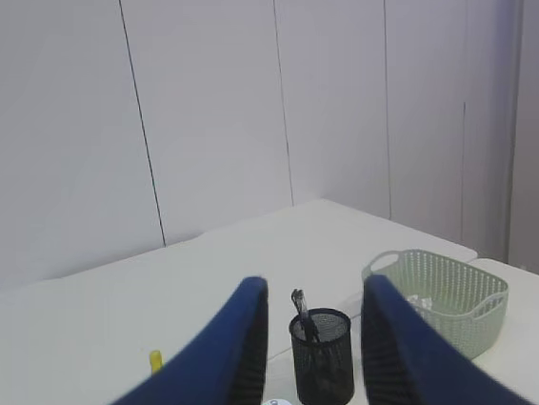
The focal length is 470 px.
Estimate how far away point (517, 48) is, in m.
1.857
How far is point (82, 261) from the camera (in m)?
1.136
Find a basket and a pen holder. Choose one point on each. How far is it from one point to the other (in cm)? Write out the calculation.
Basket: at (472, 315), depth ≈ 64.0 cm
Pen holder: at (325, 361), depth ≈ 59.9 cm
Difference in the image plane ≈ 20.7 cm
Depth difference = 64.0 − 59.9 = 4.1 cm
Straight-line distance = √(difference in the image plane² + depth difference²) = √(20.7² + 4.1²) = 21.1 cm
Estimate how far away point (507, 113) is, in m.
1.985
